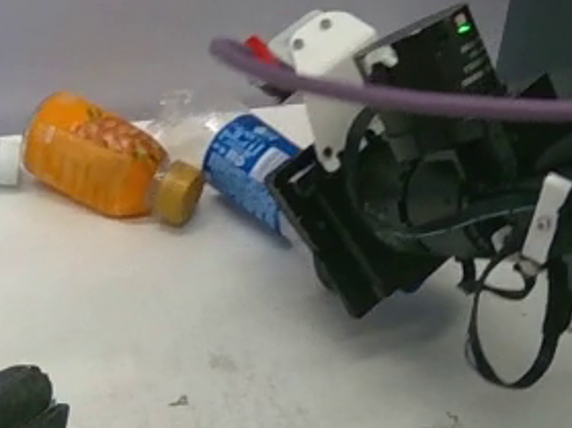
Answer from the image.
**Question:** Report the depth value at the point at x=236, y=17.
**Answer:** The point at x=236, y=17 lies at roughly 697 mm from the camera.

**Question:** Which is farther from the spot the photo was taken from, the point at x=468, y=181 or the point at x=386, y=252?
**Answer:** Depth comparison of the point at x=468, y=181 and the point at x=386, y=252: the farther is the point at x=386, y=252.

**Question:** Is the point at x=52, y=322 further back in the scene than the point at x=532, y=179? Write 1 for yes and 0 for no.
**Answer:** 1

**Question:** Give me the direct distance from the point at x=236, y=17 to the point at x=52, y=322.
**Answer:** The vector from the point at x=236, y=17 to the point at x=52, y=322 has a length of 285 mm.

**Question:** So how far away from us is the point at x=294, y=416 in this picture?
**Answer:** From the viewpoint of this photo, the point at x=294, y=416 is 505 mm away.

